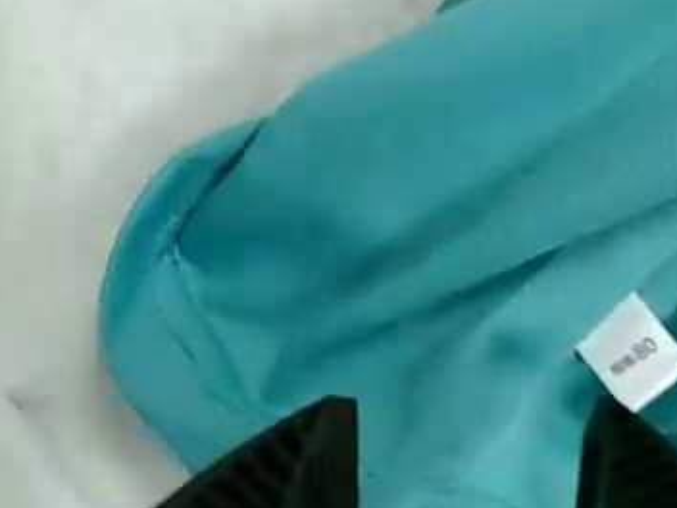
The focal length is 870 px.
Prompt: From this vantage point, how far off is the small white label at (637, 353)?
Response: 6.4 in.

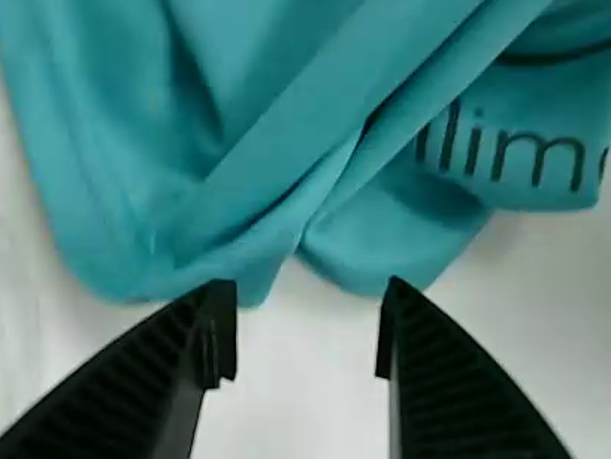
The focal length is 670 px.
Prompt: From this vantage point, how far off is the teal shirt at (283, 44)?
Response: 7.1 in.

